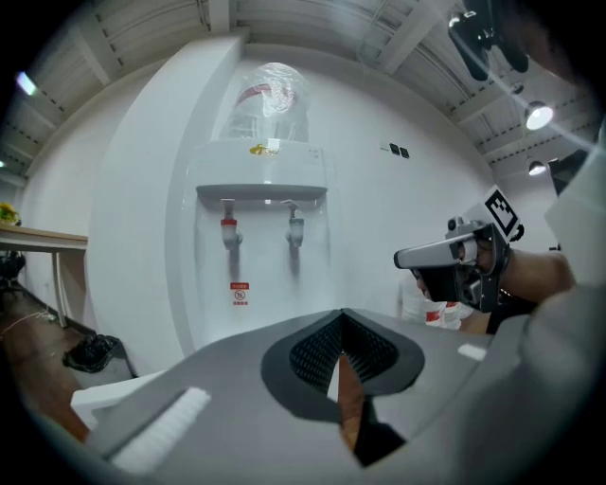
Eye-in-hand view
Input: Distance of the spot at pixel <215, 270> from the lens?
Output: The distance between the lens and the spot at pixel <215, 270> is 23.9 centimetres.
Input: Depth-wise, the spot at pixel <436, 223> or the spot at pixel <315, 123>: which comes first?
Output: In the comparison between the spot at pixel <436, 223> and the spot at pixel <315, 123>, the closer to the camera is the spot at pixel <315, 123>.
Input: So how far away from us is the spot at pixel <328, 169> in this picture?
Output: Along the camera's viewing axis, the spot at pixel <328, 169> is 27.8 centimetres out.
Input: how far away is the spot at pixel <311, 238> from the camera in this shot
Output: The camera sees the spot at pixel <311, 238> at a depth of 29.3 centimetres.
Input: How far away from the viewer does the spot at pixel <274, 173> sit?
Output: The depth of the spot at pixel <274, 173> is 24.7 centimetres.
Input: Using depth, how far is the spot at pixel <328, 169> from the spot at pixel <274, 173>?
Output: The segment joining the spot at pixel <328, 169> and the spot at pixel <274, 173> has a length of 11.2 centimetres.
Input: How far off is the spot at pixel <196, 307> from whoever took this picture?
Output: From the look of it, the spot at pixel <196, 307> is 21.0 centimetres from the camera.
